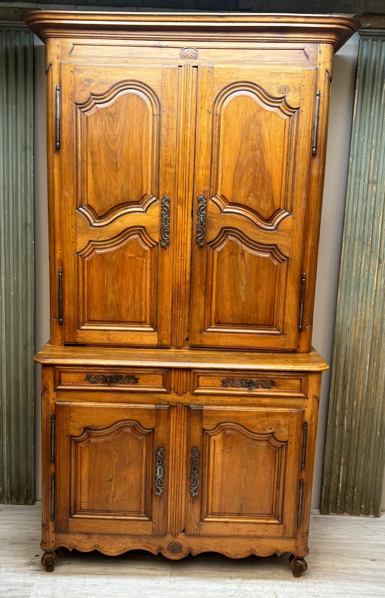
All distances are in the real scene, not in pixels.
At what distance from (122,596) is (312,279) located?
1618 millimetres

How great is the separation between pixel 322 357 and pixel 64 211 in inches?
65.1

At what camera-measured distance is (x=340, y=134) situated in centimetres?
288

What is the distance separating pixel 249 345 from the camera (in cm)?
246

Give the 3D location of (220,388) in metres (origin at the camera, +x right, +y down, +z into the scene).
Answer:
(0.13, 0.40, 2.39)

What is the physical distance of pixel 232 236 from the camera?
240cm

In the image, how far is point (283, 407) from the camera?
2395 millimetres

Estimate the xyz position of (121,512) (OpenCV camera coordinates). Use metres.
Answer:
(-0.33, 0.97, 2.45)

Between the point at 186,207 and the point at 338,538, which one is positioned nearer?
the point at 186,207

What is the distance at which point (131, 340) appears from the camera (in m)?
2.46

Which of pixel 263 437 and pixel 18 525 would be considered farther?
pixel 18 525

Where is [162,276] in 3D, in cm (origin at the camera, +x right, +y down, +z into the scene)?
(-13, -10, 242)

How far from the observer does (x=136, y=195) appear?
2371 mm

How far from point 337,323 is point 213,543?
131 centimetres

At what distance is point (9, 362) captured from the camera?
3.00 m

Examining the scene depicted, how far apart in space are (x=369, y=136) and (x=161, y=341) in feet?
5.07

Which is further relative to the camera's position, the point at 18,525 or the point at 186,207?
the point at 18,525

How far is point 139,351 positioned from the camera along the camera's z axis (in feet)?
8.07

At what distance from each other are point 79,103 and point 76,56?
0.19m

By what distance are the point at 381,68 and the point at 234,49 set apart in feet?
3.19

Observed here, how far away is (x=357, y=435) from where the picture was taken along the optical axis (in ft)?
9.89
